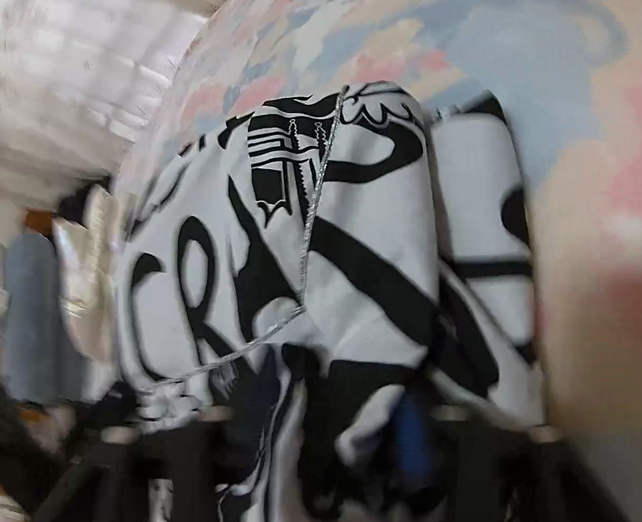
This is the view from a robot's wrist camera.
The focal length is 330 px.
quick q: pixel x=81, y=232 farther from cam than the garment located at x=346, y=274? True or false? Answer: true
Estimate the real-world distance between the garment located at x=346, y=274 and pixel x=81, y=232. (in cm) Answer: about 67.9 cm
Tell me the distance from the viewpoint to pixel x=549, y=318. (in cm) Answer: about 9.5 cm
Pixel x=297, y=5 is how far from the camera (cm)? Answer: about 35.8 cm
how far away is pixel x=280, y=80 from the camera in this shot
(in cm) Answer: about 31.7 cm
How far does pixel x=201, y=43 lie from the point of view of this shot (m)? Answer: about 0.797 m
